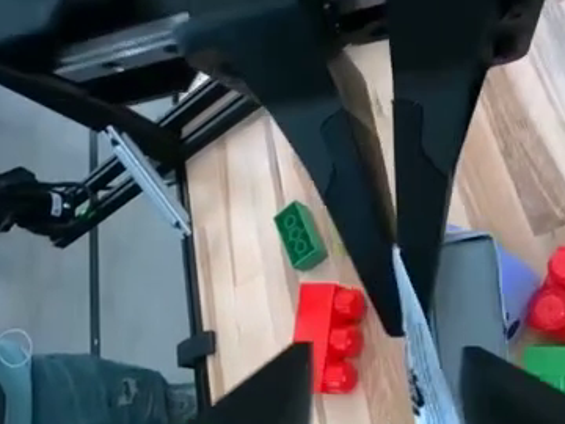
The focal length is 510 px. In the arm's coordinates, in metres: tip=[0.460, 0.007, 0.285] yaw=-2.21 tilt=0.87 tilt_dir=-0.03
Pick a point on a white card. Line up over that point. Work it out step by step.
White card: at (438, 421)
Spot straight below the gripper: (400, 367)
Offset right in the image ≈ 0.008 m
Offset up in the image ≈ -0.012 m
Image right, in the arm's axes = (cos(yaw), sin(yaw)) = (cos(-2.21), sin(-2.21)) = (-0.597, -0.803)
Image up, in the arm's axes = (-sin(yaw), cos(yaw)) = (0.803, -0.597)
Move = offset right × image right + offset up × image up = 0.008 × (-0.597, -0.803) + (-0.012) × (0.803, -0.597) = (-0.014, 0.001) m
New position = tip + move = (0.460, 0.007) + (-0.014, 0.001) = (0.446, 0.008) m
Length of the move = √((-0.014)² + 0.001²) = 0.014 m
Lined up to begin with (within 0.02 m)? 0.014 < 0.02, so yes
